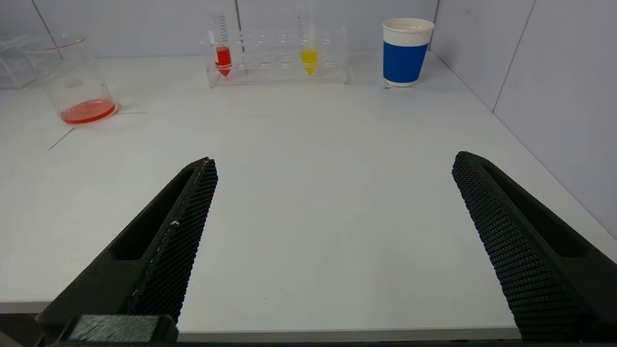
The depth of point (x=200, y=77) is 573 millimeters.
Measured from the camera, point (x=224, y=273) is 249 millimeters away.
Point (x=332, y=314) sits 219 millimeters from the camera.
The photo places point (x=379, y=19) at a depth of 632 millimeters.
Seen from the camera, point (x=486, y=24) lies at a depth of 452 millimeters.
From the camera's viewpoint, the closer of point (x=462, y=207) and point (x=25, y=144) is point (x=462, y=207).
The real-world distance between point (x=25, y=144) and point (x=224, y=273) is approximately 363 millimeters.
